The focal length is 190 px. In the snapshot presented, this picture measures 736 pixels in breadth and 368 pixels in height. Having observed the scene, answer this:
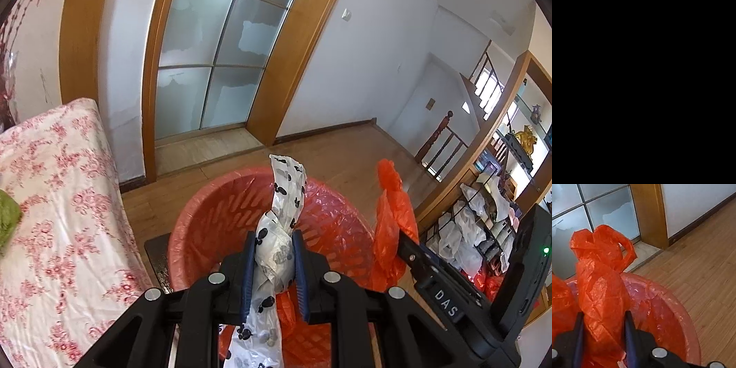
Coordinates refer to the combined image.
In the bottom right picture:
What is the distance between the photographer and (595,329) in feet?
0.32

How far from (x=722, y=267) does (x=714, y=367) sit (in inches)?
57.77

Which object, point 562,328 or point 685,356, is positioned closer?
point 562,328

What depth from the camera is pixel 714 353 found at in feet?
2.99

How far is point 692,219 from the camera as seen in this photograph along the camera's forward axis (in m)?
1.85

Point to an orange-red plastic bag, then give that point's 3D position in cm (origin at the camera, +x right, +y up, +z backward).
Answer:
(603,292), at (-2.4, -1.0, -11.0)

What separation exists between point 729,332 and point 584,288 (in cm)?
107.4

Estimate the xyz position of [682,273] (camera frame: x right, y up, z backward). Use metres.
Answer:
(0.290, 0.019, -1.429)

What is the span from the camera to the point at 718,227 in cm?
188.0

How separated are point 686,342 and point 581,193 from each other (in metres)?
1.34

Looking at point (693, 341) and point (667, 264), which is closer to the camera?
point (693, 341)

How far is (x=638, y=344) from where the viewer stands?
0.09m

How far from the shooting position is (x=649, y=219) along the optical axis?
1.59m

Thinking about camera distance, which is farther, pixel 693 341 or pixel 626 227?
pixel 626 227

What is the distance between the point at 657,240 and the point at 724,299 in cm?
81.4

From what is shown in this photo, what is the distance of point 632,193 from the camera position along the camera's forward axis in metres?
1.52

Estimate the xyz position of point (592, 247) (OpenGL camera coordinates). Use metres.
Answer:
(-0.037, 0.021, -0.133)

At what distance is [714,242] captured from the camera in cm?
169.1
